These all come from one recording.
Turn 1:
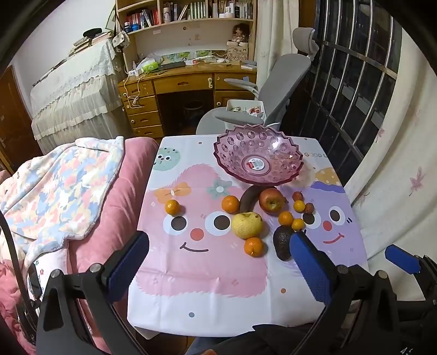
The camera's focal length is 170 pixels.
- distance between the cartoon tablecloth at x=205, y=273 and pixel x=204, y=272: 0.2 centimetres
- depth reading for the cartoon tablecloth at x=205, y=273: 34.7 centimetres
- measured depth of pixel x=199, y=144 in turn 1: 61.4 centimetres
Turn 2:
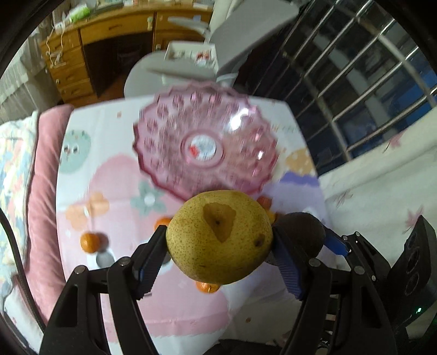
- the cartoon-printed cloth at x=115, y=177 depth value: 29.2 centimetres
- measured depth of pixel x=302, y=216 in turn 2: 14.9 centimetres
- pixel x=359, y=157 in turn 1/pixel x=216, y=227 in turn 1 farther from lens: Pixel x=359, y=157 in turn 1
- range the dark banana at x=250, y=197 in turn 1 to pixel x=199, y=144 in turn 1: 29.6 centimetres
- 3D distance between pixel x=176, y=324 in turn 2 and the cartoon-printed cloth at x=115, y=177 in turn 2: 31.6 centimetres
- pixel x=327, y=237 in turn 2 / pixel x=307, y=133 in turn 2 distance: 57.1 centimetres
